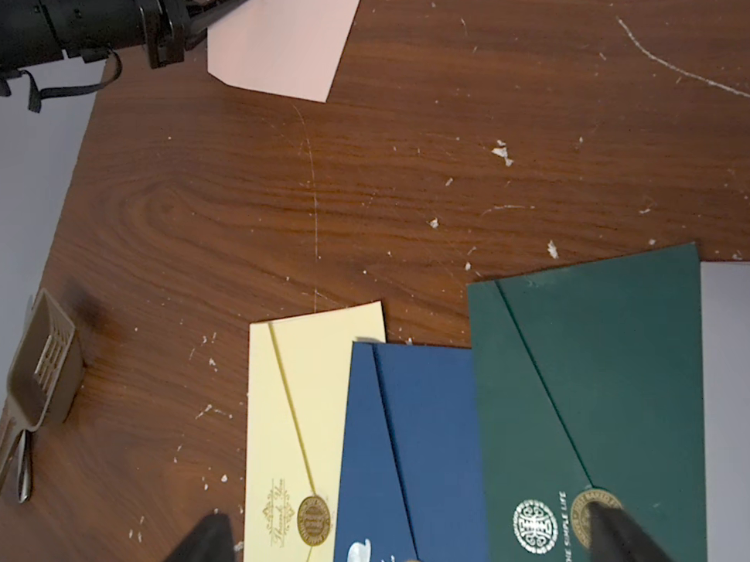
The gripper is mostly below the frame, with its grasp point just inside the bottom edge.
### Are my finger tips less than 30cm off from the dark green envelope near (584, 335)? (Y/N)
Y

